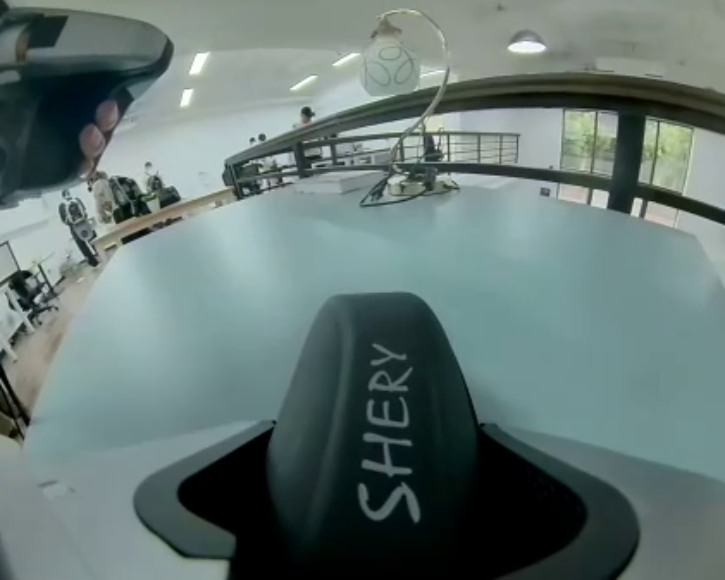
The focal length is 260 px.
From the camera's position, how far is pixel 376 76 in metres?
0.435

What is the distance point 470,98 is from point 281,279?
658mm

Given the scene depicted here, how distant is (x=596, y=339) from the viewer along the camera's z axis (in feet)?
0.416

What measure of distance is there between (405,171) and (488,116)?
5186 millimetres

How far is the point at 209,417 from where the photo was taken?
12.4 centimetres

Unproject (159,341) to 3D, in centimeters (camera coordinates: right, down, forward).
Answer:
(-17.8, 4.4, 19.2)

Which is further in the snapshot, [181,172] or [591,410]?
[181,172]

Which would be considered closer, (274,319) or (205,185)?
(274,319)

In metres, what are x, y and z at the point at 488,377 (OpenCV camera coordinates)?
(0.066, 0.046, 0.123)

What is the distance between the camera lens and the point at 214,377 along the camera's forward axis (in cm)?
15.0

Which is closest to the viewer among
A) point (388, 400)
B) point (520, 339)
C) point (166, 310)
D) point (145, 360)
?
point (388, 400)

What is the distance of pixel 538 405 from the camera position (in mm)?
102

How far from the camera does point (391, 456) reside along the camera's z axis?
63mm

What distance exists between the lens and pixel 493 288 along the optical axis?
0.193 meters

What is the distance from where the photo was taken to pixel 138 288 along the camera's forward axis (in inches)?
12.31

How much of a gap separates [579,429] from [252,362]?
0.186m

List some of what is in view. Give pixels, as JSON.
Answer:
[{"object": "dark grey glasses case", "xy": [376, 417]}]

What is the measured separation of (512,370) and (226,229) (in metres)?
0.552
